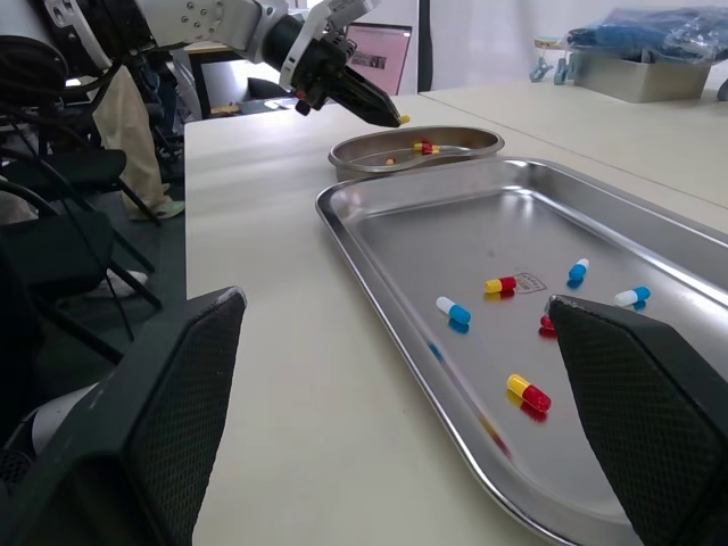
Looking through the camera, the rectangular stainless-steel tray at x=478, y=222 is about 34cm away.
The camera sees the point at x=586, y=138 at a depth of 51cm.
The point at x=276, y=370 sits 22cm from the camera.
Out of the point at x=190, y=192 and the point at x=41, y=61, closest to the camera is the point at x=41, y=61.
